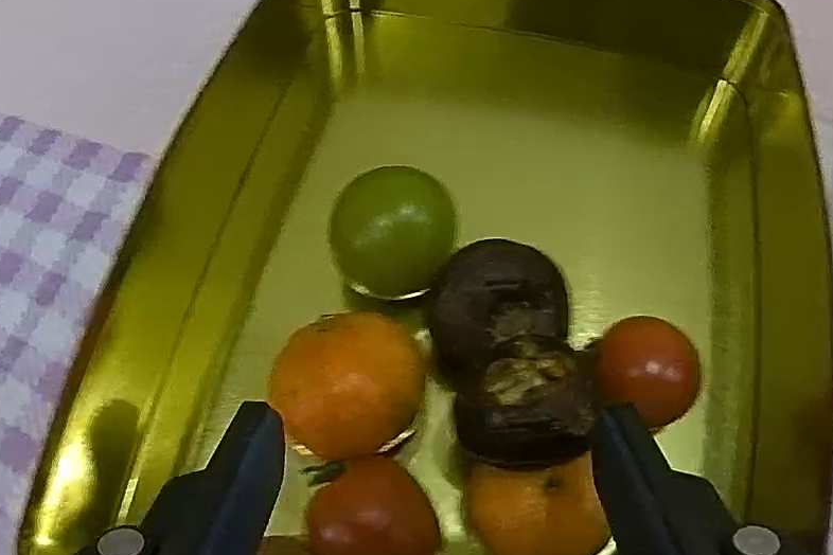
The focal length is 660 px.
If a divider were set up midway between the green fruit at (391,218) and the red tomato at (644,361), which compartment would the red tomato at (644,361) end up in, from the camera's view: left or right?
right
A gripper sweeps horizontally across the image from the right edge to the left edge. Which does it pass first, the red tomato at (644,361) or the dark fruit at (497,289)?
the red tomato
